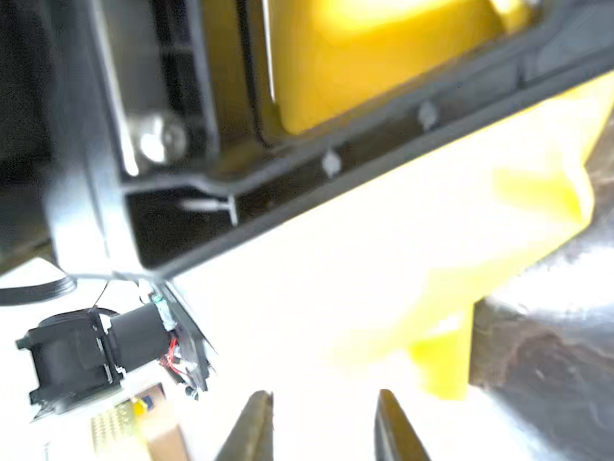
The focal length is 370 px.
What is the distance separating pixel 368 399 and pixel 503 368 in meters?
0.069

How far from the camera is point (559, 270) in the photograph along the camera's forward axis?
72mm

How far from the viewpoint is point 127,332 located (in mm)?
396

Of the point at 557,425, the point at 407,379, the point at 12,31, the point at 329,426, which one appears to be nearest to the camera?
the point at 12,31

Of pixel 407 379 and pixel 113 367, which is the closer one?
pixel 407 379

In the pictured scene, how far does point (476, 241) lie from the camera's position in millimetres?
76

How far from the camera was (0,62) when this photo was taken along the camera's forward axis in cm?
4.7

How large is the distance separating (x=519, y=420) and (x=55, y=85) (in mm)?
112

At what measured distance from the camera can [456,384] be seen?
9.9cm

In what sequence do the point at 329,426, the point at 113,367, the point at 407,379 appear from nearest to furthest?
1. the point at 407,379
2. the point at 329,426
3. the point at 113,367

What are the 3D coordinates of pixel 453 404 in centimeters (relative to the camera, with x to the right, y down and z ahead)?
(4.2, 4.7, 10.8)

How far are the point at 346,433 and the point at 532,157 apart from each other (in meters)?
0.145

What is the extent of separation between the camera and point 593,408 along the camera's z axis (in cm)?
7.4

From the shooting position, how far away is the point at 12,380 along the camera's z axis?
1.050ft

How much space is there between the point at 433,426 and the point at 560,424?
0.043m

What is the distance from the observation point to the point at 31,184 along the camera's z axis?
2.22 inches

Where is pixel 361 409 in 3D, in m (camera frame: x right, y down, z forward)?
(0.022, 0.067, 0.153)

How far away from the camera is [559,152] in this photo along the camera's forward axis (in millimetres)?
62

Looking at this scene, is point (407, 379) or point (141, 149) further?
point (407, 379)

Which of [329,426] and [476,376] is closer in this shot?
[476,376]

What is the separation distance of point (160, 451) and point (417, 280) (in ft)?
2.470

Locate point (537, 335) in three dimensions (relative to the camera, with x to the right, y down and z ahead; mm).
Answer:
(50, 21, 80)

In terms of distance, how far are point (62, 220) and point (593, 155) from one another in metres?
0.087
